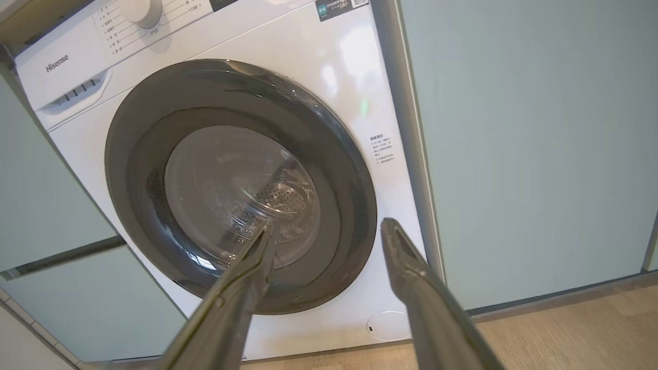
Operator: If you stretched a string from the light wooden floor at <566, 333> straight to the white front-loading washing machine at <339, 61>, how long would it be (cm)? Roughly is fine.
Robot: Around 73 centimetres.
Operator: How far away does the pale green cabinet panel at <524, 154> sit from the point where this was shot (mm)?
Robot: That's 412 millimetres.
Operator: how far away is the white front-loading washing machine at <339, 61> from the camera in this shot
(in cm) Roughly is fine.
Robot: Somewhere near 36 centimetres.
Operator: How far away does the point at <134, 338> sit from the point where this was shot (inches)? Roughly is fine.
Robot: Looks like 28 inches.
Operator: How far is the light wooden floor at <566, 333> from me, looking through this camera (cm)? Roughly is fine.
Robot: 52 centimetres.
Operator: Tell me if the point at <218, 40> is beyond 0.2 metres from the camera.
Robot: yep
